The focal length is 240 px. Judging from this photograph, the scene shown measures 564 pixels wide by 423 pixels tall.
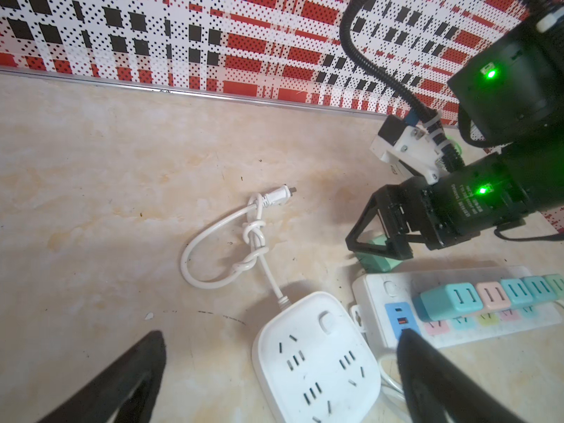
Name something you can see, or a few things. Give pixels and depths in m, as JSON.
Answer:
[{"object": "long power strip", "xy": [373, 300], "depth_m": 0.257}]

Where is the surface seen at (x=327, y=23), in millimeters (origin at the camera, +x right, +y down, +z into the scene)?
(81, -316, 423)

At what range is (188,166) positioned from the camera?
0.313 metres

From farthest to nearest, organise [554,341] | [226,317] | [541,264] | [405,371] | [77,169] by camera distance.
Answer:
[541,264] → [554,341] → [77,169] → [226,317] → [405,371]

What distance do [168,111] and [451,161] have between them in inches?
14.60

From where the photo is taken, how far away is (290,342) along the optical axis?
0.209 metres

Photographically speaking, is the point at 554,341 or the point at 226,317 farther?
the point at 554,341

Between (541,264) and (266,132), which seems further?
(541,264)

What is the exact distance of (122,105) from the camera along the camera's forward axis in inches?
13.24

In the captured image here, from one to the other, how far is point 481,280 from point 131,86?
0.592 meters

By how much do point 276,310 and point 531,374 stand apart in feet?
1.109

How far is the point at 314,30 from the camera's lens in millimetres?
426

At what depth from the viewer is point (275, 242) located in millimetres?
290

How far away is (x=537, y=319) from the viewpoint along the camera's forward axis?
0.315 metres

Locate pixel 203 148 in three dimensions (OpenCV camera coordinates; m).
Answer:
(-0.111, -0.084, 0.338)

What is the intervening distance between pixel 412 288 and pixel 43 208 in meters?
0.401

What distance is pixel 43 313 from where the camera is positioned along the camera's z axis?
0.191 m

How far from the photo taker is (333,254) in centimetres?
30.7
